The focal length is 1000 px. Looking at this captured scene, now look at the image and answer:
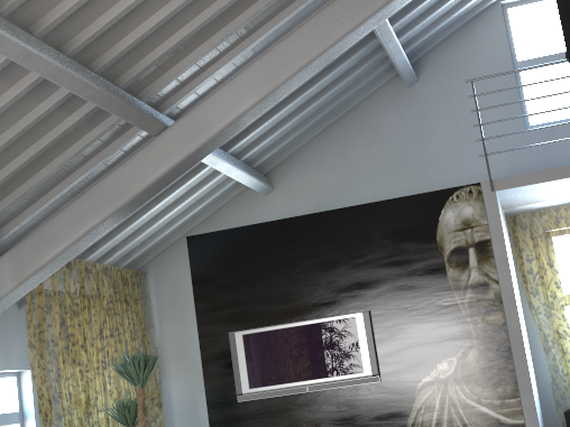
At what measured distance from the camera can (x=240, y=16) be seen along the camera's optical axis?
774 centimetres

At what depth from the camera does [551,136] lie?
10.5 metres

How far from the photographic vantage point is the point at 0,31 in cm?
565

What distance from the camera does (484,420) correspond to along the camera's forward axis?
8.65 meters

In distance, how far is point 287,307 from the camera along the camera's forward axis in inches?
363

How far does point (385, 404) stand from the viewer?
8891 millimetres

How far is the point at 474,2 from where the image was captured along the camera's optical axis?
1062 centimetres

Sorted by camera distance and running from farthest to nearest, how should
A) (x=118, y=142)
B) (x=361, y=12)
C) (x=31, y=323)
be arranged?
1. (x=31, y=323)
2. (x=118, y=142)
3. (x=361, y=12)

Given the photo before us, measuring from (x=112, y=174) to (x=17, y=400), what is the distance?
334cm

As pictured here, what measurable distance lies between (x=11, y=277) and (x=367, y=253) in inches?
124

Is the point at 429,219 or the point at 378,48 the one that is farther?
the point at 378,48

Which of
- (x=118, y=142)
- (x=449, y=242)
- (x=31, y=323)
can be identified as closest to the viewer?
(x=118, y=142)

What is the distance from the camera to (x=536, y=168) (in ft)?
34.3

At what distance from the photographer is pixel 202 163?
9961 mm

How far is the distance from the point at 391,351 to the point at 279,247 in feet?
4.63

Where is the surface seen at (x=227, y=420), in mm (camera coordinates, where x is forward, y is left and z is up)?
(9242, 533, -1913)

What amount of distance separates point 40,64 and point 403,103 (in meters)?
5.53

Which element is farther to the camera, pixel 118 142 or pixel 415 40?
pixel 415 40

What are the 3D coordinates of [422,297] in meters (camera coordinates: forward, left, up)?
(8.92, -1.23, -0.75)

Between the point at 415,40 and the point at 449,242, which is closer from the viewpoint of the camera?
the point at 449,242

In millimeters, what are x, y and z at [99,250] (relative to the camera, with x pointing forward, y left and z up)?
(10170, 1895, -376)

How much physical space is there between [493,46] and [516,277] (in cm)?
251

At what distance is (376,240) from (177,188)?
2.17 metres
